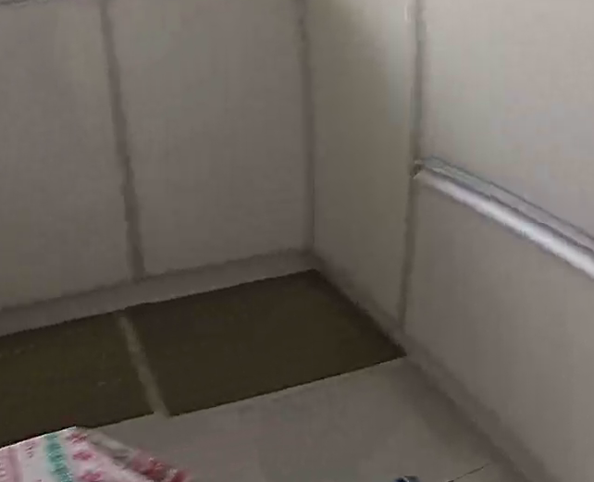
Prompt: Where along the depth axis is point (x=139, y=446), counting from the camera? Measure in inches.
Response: 33 inches.

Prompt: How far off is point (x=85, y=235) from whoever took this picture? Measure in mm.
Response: 1102 millimeters.

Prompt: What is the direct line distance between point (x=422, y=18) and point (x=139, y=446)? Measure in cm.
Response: 80 centimeters.

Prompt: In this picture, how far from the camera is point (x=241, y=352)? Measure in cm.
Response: 110 centimeters.

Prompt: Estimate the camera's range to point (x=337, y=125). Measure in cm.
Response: 112 centimeters.

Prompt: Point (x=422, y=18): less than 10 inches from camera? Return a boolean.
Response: False

